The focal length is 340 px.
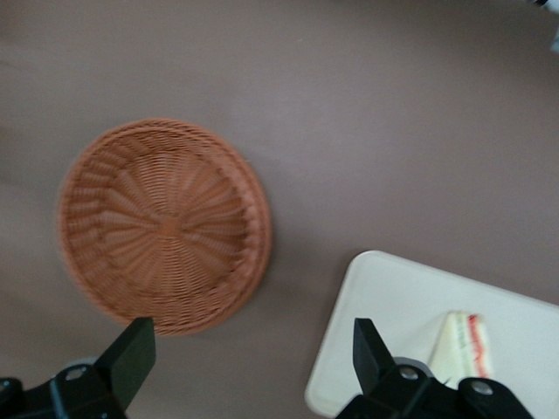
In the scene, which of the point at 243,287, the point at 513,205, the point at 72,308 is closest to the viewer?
the point at 243,287

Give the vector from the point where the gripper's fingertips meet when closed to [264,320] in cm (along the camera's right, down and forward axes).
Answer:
(-1.5, 11.0, 35.1)

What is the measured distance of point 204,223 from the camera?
0.489m

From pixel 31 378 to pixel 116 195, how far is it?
1.102 feet

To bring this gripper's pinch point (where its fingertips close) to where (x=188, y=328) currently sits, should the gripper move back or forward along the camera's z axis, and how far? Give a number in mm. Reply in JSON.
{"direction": "forward", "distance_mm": 299}

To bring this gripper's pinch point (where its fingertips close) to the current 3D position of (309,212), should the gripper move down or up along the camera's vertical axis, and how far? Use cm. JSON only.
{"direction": "up", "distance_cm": 5.5}

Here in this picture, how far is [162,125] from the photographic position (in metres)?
0.434

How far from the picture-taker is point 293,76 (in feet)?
1.568

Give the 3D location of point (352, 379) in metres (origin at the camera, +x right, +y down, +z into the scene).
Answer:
(0.108, 0.252, 0.515)

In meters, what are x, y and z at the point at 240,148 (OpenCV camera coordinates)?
(-0.060, -0.094, 0.490)

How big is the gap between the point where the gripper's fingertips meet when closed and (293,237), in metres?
0.338

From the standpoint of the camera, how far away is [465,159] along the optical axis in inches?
18.81

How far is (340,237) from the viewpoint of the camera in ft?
1.630

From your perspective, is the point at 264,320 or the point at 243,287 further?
the point at 264,320

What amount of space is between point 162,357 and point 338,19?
56.5 cm

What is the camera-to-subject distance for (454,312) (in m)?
0.499

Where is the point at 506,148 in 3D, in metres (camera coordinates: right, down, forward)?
(0.316, -0.092, 0.474)

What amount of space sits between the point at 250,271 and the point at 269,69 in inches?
11.15

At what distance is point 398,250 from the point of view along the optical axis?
0.495 m

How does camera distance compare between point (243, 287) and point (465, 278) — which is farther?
point (465, 278)

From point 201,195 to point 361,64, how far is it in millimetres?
292

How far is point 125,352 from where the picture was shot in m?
0.120

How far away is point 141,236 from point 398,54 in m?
0.448

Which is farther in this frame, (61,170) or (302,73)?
(61,170)

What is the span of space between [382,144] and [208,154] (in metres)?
0.244

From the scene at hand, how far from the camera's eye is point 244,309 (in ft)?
1.686

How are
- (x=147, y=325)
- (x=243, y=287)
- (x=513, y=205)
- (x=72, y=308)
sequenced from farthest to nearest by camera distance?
(x=72, y=308)
(x=513, y=205)
(x=243, y=287)
(x=147, y=325)
